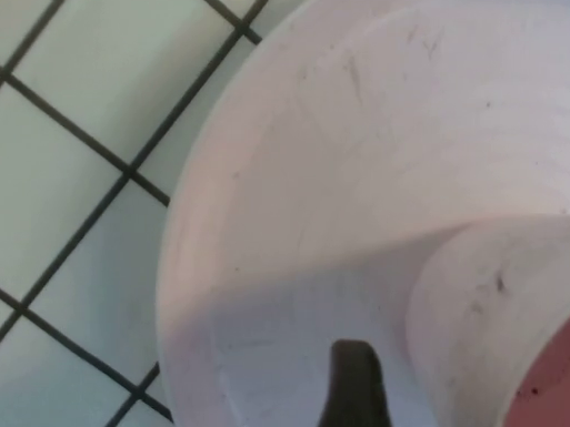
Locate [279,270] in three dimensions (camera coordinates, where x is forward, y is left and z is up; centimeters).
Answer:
(19.0, 0.2, -1.6)

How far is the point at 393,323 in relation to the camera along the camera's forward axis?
0.19 metres

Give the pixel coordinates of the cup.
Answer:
(485, 303)

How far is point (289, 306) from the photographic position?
19.1 centimetres

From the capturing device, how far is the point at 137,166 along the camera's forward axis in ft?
0.62

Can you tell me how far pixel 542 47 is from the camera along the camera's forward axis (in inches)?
7.35

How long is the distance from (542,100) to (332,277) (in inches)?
2.96

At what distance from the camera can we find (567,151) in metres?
0.19

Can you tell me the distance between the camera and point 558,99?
189 mm

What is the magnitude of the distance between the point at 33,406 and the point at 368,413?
0.452ft

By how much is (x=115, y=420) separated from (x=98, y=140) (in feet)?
0.27

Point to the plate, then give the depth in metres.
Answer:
(329,148), 0.186 metres

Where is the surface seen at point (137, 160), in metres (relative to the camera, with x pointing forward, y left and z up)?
(0.189, 0.042, 0.015)

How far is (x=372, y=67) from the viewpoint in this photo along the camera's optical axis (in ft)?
0.60

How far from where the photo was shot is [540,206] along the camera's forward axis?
7.60 inches

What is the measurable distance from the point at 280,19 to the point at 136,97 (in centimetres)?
4.6
